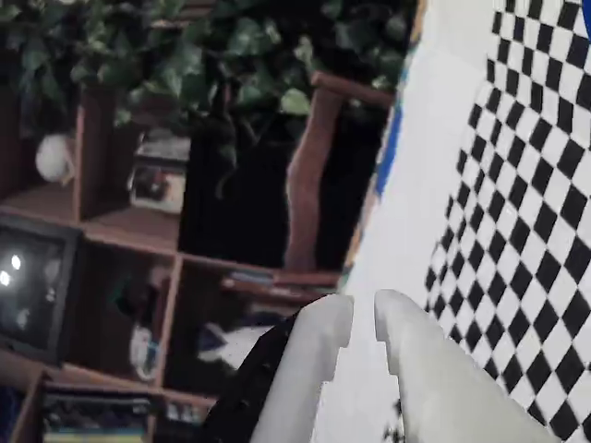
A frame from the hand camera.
Estimate depth: pixel x=15, y=248. In cm, please. No need to be exact. Just the number.

156

What's the distance from my viewpoint to pixel x=319, y=228 in cm? No need to be exact. Just the number.

92

Has the dark wooden bookshelf near x=120, y=222 got more than 400 centimetres of space between it and the camera?

nope

please estimate depth for pixel x=348, y=17
In cm, please. No need to be exact. Just the number.

99

How much farther into the scene does pixel x=352, y=378 lie than pixel x=476, y=94 in cm? No need to be exact. Just the number.

20

